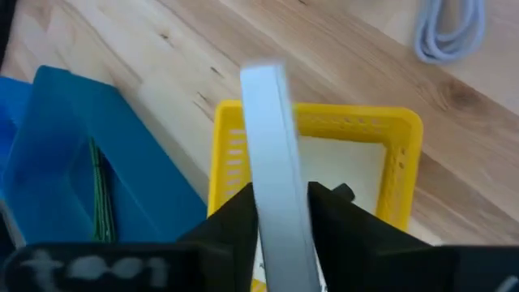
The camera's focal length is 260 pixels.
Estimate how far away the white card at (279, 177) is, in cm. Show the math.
True span: about 1.5 cm
Endpoints: (253, 181), (301, 174)
Span in pixels = sqrt((301 - 253)^2 + (181 - 174)^2) = 49 px
Depth = focal length * true span / span in pixels = 260 * 1.5 / 49 = 8.0 cm
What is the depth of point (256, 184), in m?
0.084
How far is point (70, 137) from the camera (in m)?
0.325
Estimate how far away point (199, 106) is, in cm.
24.6
